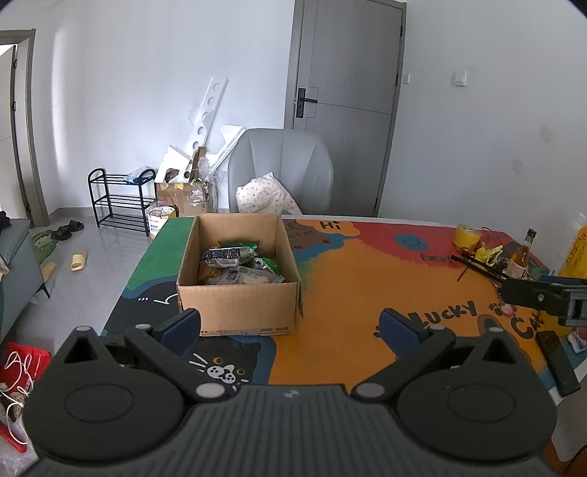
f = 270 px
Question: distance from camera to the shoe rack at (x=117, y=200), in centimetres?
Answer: 218.0

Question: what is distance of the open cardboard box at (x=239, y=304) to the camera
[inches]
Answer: 13.7

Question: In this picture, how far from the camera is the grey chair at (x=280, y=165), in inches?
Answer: 50.3

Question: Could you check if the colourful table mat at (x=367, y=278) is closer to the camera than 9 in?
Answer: No.

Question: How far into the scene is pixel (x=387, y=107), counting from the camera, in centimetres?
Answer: 194.6

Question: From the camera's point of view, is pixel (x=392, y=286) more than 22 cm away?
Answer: Yes.

